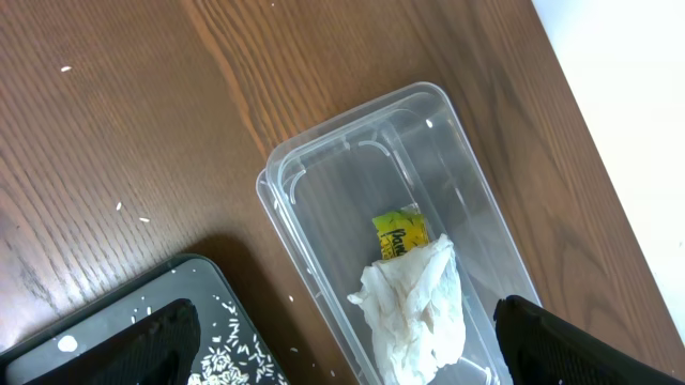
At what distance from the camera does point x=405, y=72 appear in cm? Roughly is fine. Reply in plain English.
Looking through the camera, point x=405, y=72 is about 35 centimetres away.
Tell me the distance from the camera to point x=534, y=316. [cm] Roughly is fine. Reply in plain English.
The camera's distance to point x=534, y=316 comes out to 8 centimetres.
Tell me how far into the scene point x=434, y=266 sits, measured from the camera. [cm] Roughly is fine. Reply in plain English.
The camera sees point x=434, y=266 at a depth of 30 centimetres.
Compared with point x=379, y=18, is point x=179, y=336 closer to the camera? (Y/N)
Y
